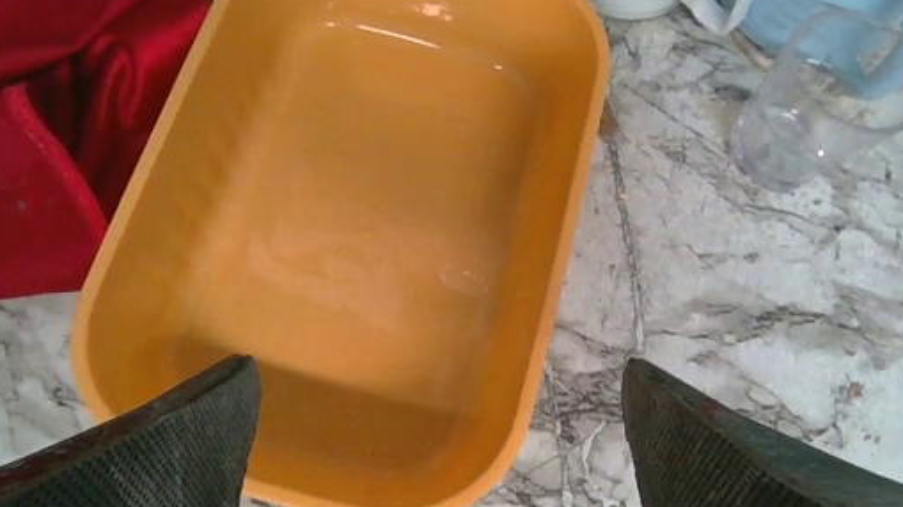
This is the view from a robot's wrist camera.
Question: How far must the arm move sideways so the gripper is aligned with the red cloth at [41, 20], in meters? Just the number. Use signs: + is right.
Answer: -0.182

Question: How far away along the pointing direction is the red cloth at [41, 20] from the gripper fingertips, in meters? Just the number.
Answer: 0.219

